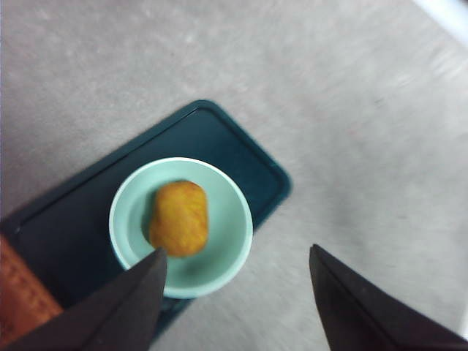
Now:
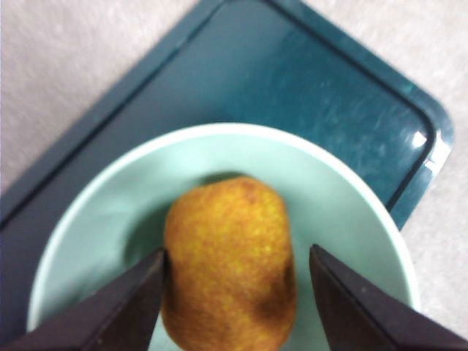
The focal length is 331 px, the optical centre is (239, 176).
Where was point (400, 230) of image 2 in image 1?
[260, 226]
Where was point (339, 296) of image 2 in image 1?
on the gripper
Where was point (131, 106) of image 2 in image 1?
[142, 148]
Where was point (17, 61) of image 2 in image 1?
[88, 116]
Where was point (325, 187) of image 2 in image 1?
[226, 189]
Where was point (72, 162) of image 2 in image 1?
[109, 168]
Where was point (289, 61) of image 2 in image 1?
[221, 142]
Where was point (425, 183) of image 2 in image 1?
[275, 208]
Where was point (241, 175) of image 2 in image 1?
[190, 181]
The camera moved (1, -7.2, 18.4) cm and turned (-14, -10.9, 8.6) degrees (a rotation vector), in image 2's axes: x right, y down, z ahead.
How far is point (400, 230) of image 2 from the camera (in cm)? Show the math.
In image 1: (260, 226)
Lens distortion: small
Corrected for the turn = (260, 226) rotated by (14, 10.9, -8.6) degrees = (326, 136)
Disparity in y = 136 - 230 = -94 px
Pixels from centre = 136 - 176 = -40 px
Depth = (focal length * move down - pixels from centre * move ahead) / disparity = (331 * (-7.2) - (-40) * 18.4) / (-94) = (-2383.2 - (-736)) / (-94) = -1647.2 / (-94) = 17.5 cm
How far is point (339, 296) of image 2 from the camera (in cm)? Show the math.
In image 1: it moves with the camera, so can't triangulate
Depth by eye ~ 9.3 cm
